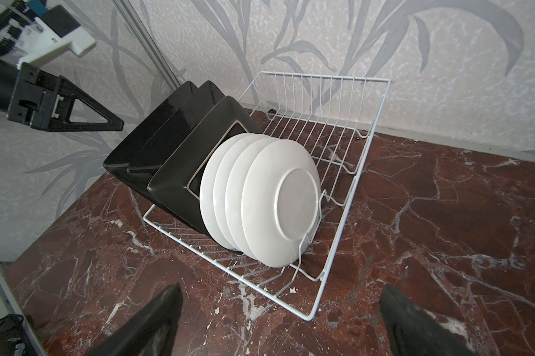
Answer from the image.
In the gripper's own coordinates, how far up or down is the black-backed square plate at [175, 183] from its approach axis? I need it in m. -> down 0.046
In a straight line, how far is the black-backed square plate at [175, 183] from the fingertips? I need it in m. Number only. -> 0.244
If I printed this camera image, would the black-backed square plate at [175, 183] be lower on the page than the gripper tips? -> no
